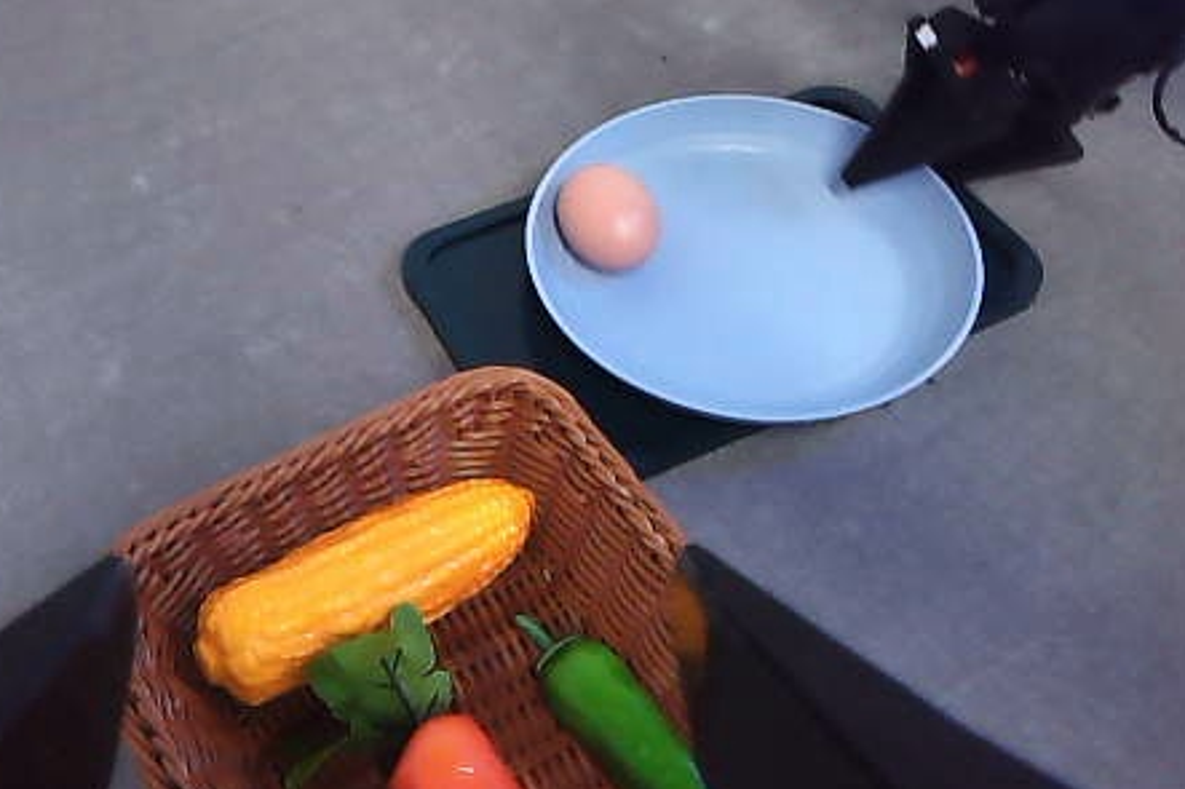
[request] For a 110 mm opening, is the pinkish egg narrow enough?
a) No b) Yes
[reply] b)
[request] In this image, which is closer: the green pepper or the pinkish egg?
a) the green pepper b) the pinkish egg
[reply] a)
[request] Need the closer of the flat black tray and the yellow corn cob to the camera.
a) the flat black tray b) the yellow corn cob
[reply] b)
[request] What's the camera depth reading for the wicker basket?
a) 280 mm b) 166 mm c) 470 mm
[reply] c)
